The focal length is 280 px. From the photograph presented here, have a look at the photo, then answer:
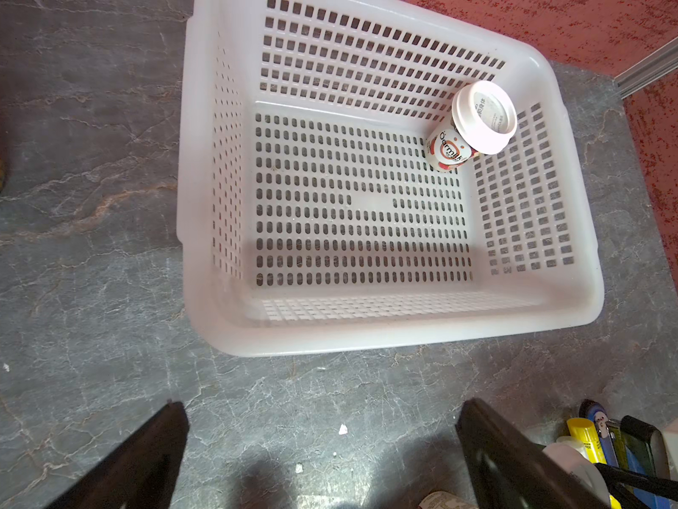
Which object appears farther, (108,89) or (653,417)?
(653,417)

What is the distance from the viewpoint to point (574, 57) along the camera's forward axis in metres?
0.543

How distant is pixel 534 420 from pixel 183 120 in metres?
0.452

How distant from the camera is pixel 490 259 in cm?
35.0

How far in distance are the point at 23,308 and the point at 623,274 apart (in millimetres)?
723

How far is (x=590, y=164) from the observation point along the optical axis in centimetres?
49.1

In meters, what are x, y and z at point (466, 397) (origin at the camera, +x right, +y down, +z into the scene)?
(0.139, 0.147, 0.323)

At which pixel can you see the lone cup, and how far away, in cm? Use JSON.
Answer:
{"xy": [479, 119], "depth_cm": 28.3}

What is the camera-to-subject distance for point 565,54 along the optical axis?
1.756 ft

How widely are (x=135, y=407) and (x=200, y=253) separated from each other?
0.150 meters

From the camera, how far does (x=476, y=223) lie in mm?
363

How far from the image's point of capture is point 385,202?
0.327 meters

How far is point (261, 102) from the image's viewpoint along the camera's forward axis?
29.4 cm

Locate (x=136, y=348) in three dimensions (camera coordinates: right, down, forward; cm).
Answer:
(-16.5, 7.2, 22.3)

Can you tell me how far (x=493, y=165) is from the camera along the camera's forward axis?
1.152 ft

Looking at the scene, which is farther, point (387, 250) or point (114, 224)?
point (387, 250)

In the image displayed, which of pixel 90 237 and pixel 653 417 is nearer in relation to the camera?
pixel 90 237

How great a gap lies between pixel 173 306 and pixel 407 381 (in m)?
0.237
